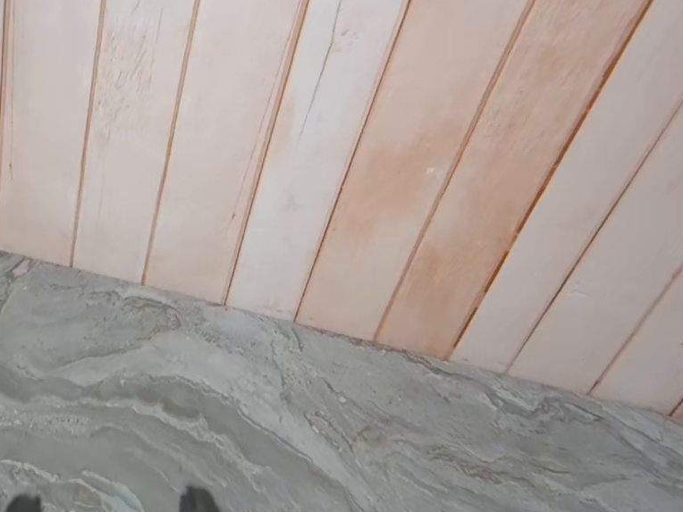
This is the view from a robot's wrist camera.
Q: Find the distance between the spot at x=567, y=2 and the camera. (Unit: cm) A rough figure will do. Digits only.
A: 47
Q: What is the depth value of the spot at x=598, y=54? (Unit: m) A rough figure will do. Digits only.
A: 0.49
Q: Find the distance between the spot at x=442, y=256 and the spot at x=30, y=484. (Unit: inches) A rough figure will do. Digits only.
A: 15
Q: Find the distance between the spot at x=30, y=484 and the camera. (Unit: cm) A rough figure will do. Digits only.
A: 37
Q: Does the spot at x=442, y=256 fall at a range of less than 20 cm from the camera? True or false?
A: false
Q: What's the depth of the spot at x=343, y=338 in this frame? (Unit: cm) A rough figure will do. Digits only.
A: 60
